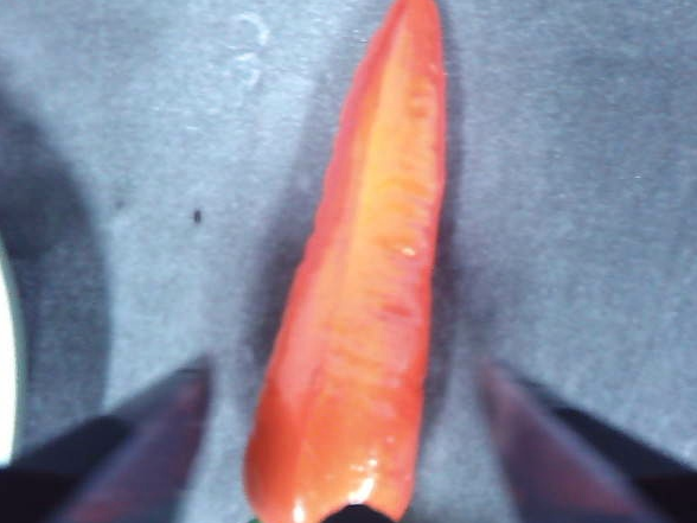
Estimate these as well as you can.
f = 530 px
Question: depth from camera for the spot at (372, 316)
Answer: 0.12 m

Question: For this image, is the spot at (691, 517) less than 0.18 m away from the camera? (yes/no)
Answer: yes

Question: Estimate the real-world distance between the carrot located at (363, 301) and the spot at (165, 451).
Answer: 0.06 m

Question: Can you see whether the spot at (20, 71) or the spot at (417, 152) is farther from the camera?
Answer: the spot at (20, 71)

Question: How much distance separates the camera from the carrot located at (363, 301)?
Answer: 0.12 m

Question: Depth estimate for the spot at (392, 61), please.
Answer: 0.13 m

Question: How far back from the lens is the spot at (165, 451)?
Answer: 0.12 m

